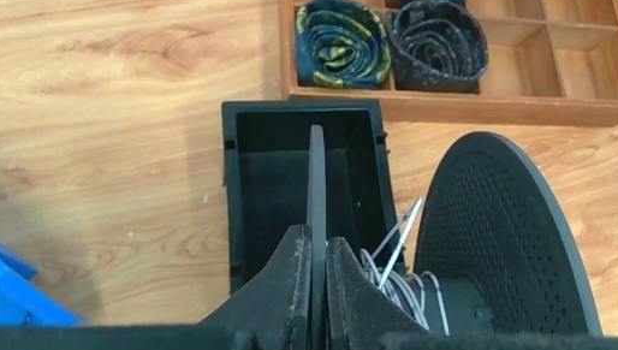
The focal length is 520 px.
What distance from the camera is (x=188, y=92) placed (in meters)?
0.463

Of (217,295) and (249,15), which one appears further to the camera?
(249,15)

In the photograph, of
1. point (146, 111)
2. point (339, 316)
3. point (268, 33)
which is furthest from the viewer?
point (268, 33)

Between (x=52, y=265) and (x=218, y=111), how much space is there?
0.596ft

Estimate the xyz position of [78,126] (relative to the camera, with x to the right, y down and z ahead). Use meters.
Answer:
(-0.191, -0.040, 0.436)

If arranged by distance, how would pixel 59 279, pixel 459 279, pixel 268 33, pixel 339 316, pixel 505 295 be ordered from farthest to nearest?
pixel 268 33, pixel 59 279, pixel 459 279, pixel 505 295, pixel 339 316

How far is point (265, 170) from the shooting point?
1.468ft

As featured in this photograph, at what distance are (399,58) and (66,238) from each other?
300 mm

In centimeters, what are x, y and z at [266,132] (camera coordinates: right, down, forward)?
(-3.4, -3.3, 41.7)

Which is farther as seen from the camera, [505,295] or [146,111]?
[146,111]

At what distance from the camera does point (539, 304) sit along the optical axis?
0.151 m

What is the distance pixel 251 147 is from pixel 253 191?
0.123 ft

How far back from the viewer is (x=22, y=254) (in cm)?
39.6

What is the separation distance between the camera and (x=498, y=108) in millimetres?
472

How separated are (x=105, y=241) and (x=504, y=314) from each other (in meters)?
0.328

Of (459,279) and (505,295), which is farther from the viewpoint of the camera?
(459,279)

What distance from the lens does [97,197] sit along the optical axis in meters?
0.419

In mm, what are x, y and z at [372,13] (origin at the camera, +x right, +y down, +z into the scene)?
(55, -140, 451)

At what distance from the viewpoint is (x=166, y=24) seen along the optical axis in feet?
1.580

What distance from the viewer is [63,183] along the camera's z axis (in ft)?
1.373

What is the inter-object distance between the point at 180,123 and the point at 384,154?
0.181m

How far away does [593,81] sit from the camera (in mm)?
540

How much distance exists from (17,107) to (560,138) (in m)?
0.501
